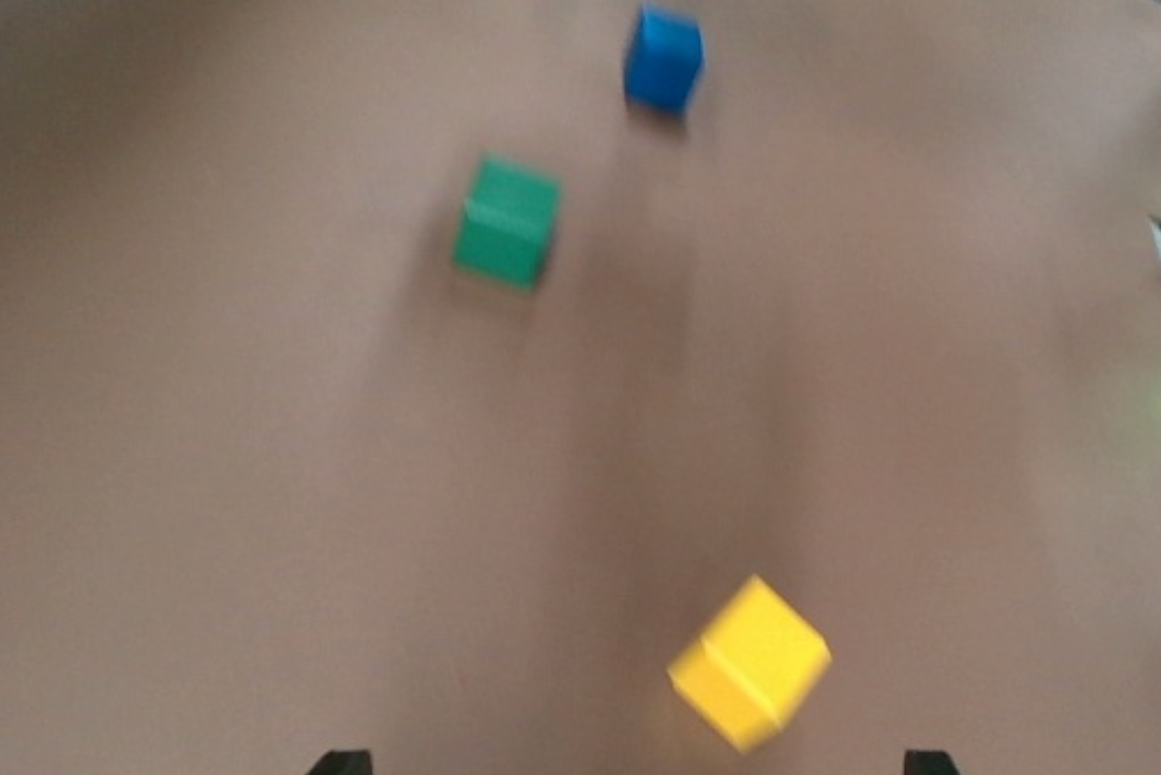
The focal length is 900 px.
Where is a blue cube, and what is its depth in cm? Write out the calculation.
Pixel: (662, 61)
Opposite edges: (649, 106), (679, 16)
Apparent span = √((679 − 649)² + (106 − 16)²) = 95 px
True span ≈ 6.8 cm
Distance from the camera = focal length × true span ÷ apparent span = 900 × 6.8 ÷ 95 = 64.4 cm
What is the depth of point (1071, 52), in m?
1.095
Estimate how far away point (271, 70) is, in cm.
56.7
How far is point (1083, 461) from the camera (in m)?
0.667
